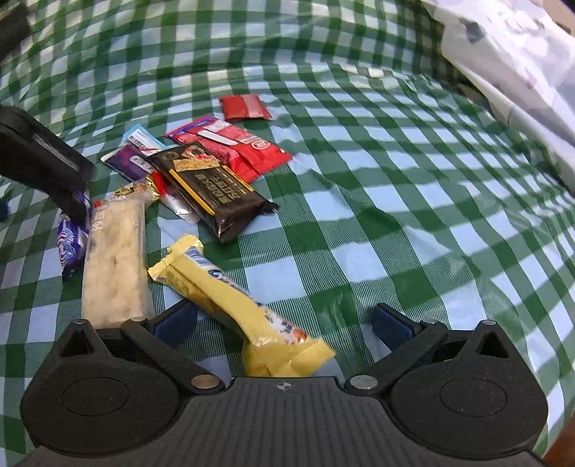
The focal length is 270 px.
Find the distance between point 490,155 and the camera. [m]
About 0.244 m.

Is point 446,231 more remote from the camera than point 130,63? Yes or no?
No.

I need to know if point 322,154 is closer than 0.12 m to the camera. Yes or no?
No.

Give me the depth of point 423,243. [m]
About 0.142 m.

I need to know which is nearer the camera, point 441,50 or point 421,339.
Point 421,339.

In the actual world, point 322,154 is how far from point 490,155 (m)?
About 0.228 m.

